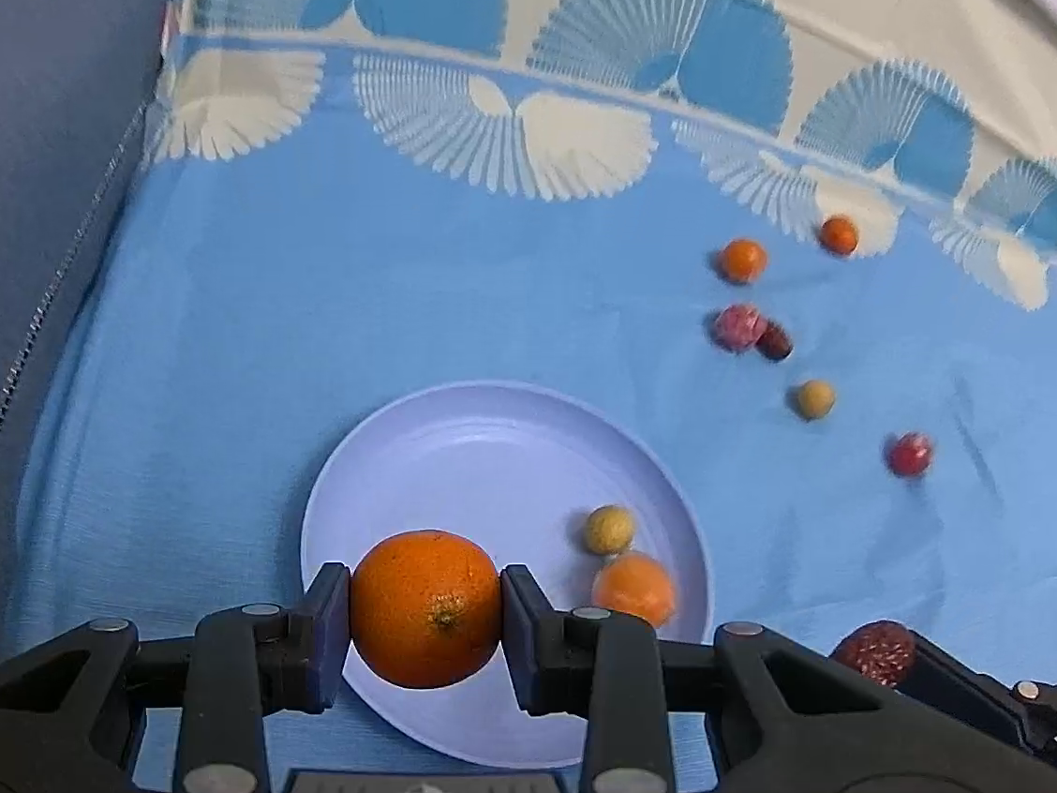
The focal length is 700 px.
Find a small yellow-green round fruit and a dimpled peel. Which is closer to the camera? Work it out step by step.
Small yellow-green round fruit: pixel (608, 531), depth ≈ 32.8 cm
Dimpled peel: pixel (425, 608), depth ≈ 13.3 cm
Compare the depths: 13.3 < 32.8
Closer to the camera: dimpled peel
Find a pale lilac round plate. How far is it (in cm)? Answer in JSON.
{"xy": [451, 442], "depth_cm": 36.1}
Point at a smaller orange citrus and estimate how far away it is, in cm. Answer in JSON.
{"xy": [632, 590], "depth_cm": 30.1}
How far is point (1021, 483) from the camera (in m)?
0.419
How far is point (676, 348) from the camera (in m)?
0.443
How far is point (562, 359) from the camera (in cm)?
42.2
